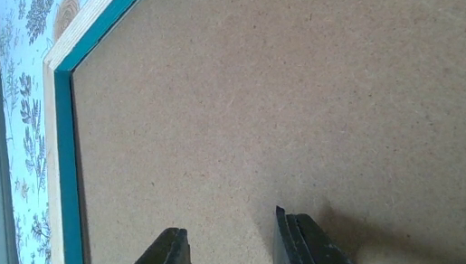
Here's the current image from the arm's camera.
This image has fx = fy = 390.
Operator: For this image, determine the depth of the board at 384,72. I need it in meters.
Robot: 0.09 meters
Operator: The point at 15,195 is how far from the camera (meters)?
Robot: 0.28 meters
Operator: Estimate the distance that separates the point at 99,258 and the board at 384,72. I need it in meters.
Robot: 0.15 meters
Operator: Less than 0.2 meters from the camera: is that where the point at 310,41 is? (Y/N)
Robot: Y
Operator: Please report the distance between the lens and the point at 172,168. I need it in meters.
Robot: 0.14 meters
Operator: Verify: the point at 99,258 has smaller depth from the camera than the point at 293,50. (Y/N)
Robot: N
